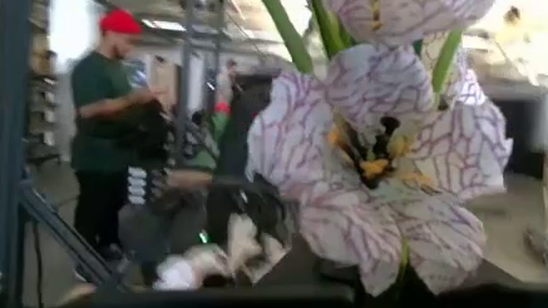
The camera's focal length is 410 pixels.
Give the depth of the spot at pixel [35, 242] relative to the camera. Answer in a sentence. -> The camera is separated from the spot at pixel [35, 242] by 0.66 m.
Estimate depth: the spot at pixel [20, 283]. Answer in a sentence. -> The range from the camera to the spot at pixel [20, 283] is 0.64 m.
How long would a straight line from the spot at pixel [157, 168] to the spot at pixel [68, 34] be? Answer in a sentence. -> The distance of the spot at pixel [157, 168] from the spot at pixel [68, 34] is about 3.05 m.
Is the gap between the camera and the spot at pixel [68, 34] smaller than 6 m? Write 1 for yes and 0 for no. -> 1
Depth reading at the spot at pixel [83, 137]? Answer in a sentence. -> From the lens, the spot at pixel [83, 137] is about 2.29 m away.
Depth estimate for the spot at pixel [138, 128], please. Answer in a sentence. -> The camera's distance to the spot at pixel [138, 128] comes out to 2.31 m.
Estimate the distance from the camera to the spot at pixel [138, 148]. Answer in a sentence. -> The estimated depth of the spot at pixel [138, 148] from the camera is 2.30 m.
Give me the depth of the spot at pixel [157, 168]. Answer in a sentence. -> The depth at the spot at pixel [157, 168] is 2.25 m.
